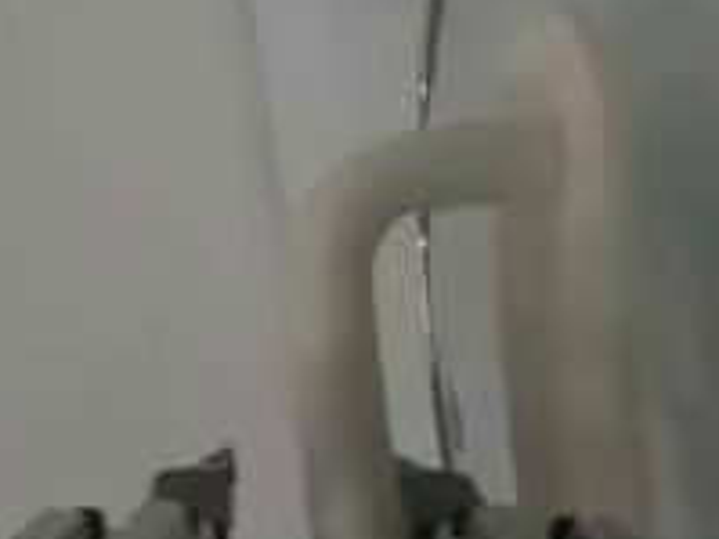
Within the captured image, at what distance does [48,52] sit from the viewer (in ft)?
1.766

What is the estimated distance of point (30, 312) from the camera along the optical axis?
537 millimetres

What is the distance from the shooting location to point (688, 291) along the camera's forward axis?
234mm

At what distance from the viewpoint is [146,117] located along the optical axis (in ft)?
1.804

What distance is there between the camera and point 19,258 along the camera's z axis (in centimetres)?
53.6

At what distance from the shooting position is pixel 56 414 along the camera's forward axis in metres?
0.541

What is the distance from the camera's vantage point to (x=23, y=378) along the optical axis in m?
0.537

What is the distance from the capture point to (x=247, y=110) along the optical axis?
559 mm

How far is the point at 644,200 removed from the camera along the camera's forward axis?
0.263 meters
